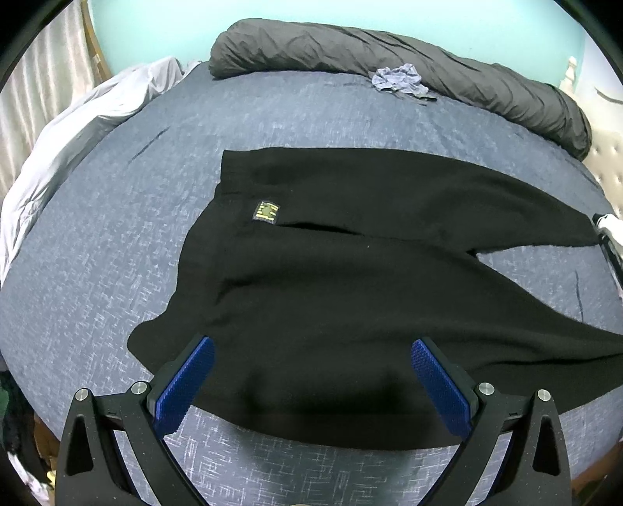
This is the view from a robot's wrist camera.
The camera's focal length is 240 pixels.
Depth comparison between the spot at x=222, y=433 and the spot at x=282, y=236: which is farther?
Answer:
The spot at x=282, y=236
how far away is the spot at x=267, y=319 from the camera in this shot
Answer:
218 mm
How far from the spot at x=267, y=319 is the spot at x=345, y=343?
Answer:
75 mm
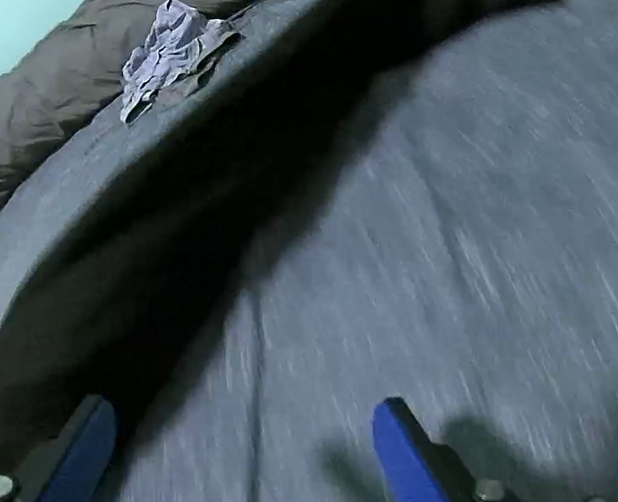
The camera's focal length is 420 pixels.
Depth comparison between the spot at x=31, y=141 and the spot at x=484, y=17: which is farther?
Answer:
The spot at x=31, y=141
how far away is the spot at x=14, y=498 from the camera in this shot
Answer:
56 mm
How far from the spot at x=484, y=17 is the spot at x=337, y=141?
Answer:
171 mm
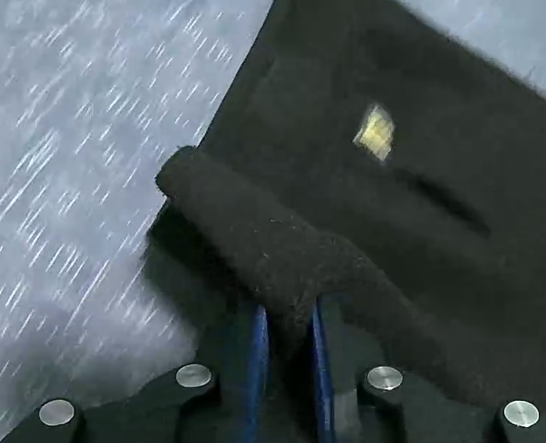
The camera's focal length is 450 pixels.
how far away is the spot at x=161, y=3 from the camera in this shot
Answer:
246 mm
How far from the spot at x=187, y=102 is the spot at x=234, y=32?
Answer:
65 mm
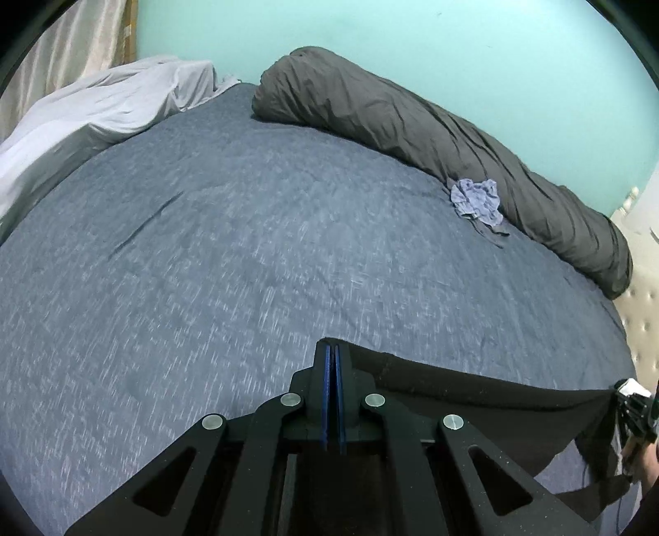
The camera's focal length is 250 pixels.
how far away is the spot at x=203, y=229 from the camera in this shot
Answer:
320 mm
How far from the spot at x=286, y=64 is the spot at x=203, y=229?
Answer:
538 mm
